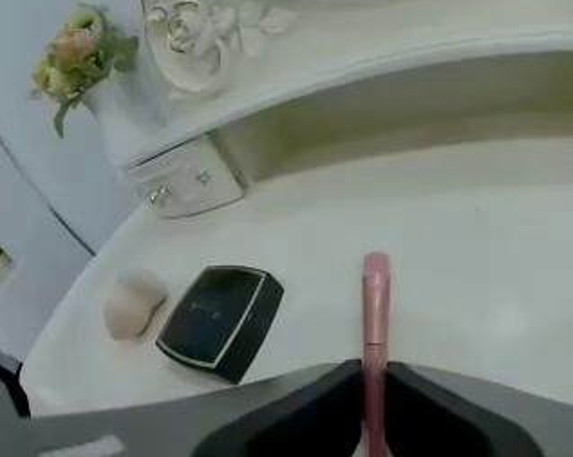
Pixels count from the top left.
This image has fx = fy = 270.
Work out how far the black compact is from the camera's viewpoint. Report lengths in cm. Not visible? Then just say "none". -> The camera is 15.5 cm from the black compact.
Find out if the point at 418,271 is farther than 7.9 cm from the camera -> Yes.
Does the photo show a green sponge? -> No.
Depth estimate for the beige sponge, please. Report lengths in cm. Not visible? Then just say "none". -> Around 20.7 cm.
